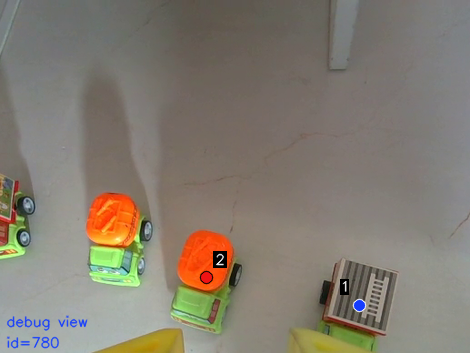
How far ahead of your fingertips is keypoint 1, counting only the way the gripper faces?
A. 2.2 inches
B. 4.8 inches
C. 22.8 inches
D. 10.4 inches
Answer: A
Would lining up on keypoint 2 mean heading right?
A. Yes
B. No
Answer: B
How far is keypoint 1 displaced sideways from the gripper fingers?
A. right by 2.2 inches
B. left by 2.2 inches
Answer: A
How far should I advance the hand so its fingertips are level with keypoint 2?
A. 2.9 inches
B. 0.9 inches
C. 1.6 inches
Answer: A
